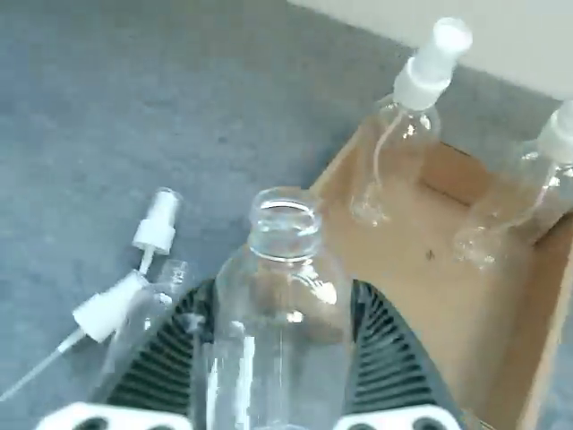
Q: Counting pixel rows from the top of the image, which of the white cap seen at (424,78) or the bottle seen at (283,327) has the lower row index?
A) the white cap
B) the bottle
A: A)
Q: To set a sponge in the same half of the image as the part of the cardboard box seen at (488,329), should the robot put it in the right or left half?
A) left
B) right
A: B)
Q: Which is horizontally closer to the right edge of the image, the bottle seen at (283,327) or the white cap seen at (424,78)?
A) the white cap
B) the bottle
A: A)
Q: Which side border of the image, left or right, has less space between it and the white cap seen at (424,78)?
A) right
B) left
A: A)
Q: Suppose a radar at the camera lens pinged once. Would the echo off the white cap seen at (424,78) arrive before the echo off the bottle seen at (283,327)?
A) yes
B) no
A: B)
